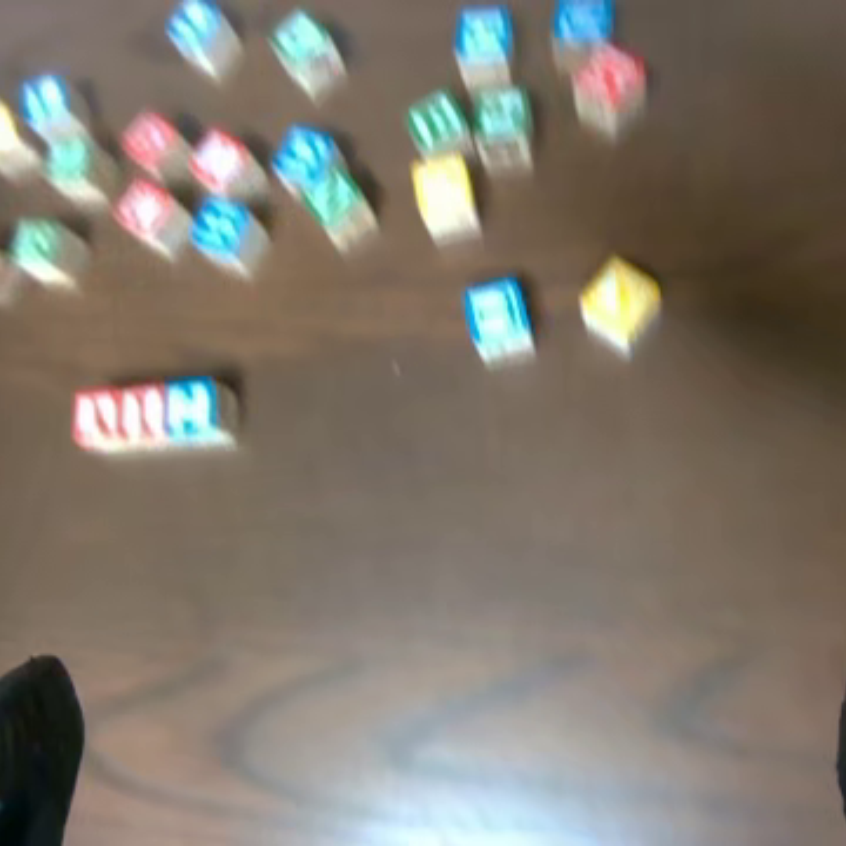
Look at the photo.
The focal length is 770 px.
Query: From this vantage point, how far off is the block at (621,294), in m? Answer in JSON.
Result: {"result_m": 0.391}
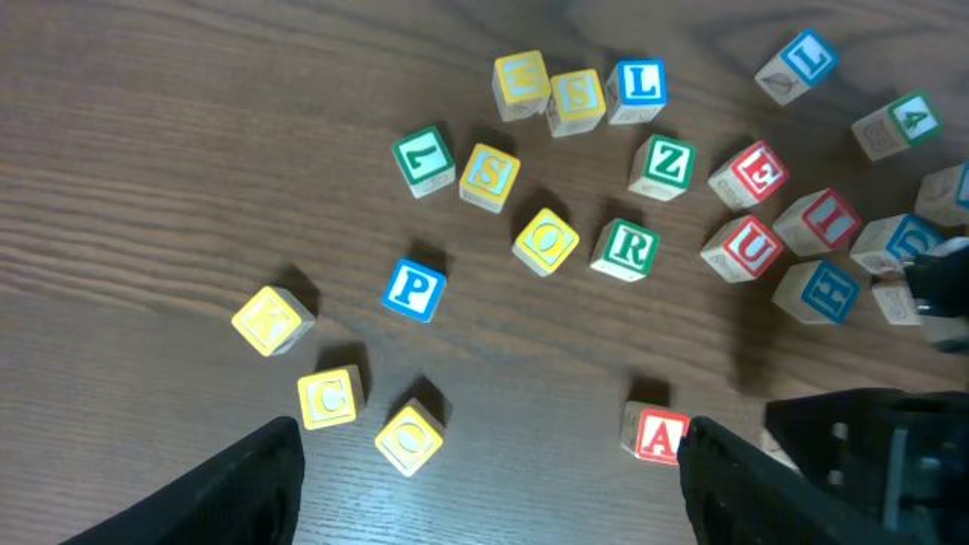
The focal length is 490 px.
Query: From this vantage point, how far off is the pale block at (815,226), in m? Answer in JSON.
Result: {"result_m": 0.308}
